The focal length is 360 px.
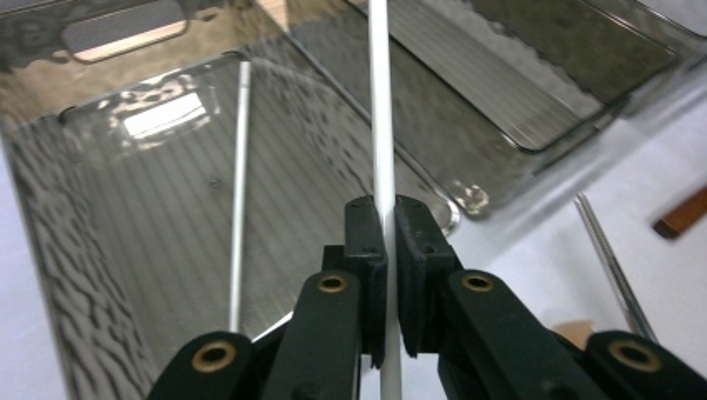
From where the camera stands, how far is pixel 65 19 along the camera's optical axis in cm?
23.9

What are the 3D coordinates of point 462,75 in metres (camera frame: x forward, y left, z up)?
(0.322, -0.098, 0.111)

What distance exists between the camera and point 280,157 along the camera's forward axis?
26.2 centimetres

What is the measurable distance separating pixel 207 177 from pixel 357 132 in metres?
0.12

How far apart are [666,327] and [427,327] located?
22.5 cm

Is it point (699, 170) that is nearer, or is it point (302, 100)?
point (302, 100)

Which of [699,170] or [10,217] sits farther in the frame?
[699,170]

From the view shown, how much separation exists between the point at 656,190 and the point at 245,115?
0.31 metres

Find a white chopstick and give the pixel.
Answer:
(381,107)

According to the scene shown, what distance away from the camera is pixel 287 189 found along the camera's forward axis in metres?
0.25

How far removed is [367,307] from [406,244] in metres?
0.02

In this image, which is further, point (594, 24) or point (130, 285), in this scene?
point (594, 24)

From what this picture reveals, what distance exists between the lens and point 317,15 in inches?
11.20

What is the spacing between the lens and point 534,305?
0.712 feet

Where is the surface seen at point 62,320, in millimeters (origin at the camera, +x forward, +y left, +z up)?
(129, 105, -43)

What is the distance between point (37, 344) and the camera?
189mm

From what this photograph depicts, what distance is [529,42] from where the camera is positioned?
309 mm

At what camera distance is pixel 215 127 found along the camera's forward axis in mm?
273
